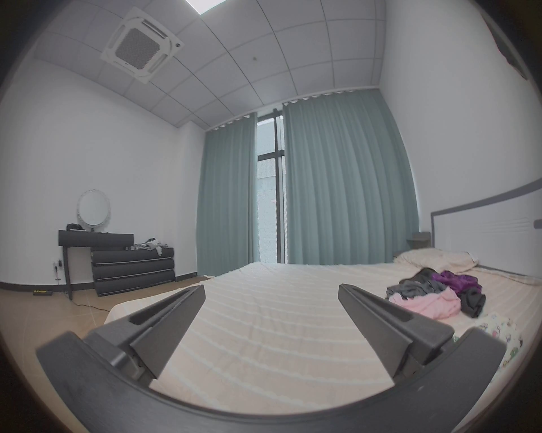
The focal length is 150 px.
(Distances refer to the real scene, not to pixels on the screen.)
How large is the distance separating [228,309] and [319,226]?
143.2 cm

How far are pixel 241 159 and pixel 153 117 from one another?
1969mm

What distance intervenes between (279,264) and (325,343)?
1206 millimetres

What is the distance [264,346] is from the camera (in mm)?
353

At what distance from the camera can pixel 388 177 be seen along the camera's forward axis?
4.838 feet

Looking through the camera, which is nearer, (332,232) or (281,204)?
(332,232)

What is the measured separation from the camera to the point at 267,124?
233.1cm

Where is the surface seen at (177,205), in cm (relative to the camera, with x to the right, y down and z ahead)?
(-152.7, -17.9, 214.3)

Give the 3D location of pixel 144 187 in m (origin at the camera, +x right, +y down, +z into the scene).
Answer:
(-2.059, -0.480, 1.917)

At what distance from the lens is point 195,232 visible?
2.460 m

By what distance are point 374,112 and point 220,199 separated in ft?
9.065

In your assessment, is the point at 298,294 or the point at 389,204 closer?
the point at 298,294

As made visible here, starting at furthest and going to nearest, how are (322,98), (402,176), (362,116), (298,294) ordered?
(322,98) > (362,116) > (402,176) > (298,294)

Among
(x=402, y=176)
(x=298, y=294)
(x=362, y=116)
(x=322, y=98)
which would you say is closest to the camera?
(x=298, y=294)

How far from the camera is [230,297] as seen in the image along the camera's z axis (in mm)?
718

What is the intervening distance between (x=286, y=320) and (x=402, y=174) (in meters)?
2.050

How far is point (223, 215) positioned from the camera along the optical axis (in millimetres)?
2295

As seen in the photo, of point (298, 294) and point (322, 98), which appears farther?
point (322, 98)

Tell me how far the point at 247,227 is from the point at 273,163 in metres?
1.061

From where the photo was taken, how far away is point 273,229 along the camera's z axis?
80.33 inches

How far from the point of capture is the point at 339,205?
166.5 cm

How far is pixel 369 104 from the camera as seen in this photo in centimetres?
158.2

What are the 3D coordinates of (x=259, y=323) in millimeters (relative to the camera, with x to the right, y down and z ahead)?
(-44, 407, 478)
